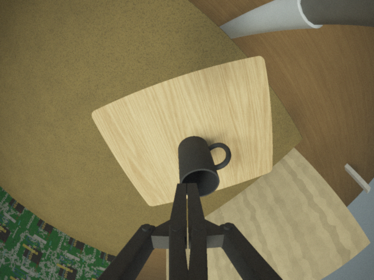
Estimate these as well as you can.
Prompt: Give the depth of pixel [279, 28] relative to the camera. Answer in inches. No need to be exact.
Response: 13

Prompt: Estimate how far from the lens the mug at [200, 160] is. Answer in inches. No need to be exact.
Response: 11

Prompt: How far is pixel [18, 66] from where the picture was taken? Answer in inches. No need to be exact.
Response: 8

